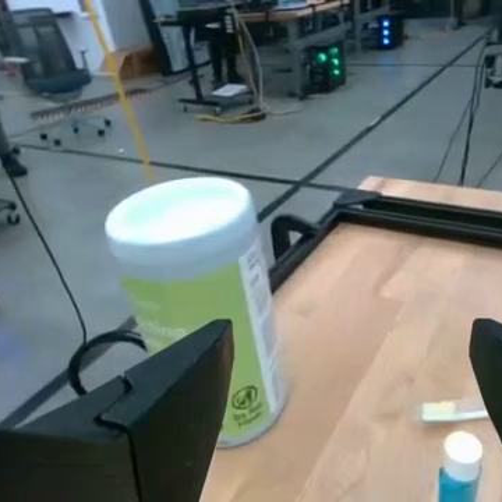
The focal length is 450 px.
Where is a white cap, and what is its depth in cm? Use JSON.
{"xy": [462, 466], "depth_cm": 27.2}
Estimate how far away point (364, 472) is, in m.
0.364
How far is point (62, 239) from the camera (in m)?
2.589
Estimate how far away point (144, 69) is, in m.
5.762
